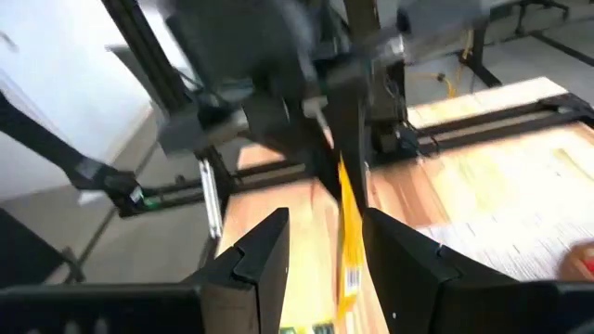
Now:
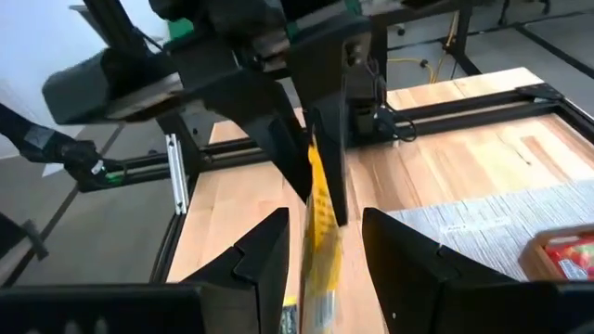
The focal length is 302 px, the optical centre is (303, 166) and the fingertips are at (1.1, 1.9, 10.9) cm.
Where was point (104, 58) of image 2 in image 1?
[199, 114]
